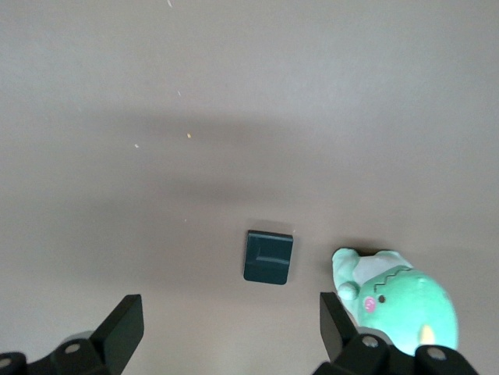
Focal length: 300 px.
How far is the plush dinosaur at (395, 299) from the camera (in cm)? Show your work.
Actual size ≈ 16.1 cm
Endpoints: (333, 269), (457, 329)
Size in pixels = √((457 - 333)² + (329 - 269)²) = 138 px
Depth = focal length × actual size / size in pixels = 300 × 16.1 / 138 = 35.0 cm
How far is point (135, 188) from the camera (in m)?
0.473
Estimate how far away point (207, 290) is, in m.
0.513
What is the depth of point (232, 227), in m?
0.479
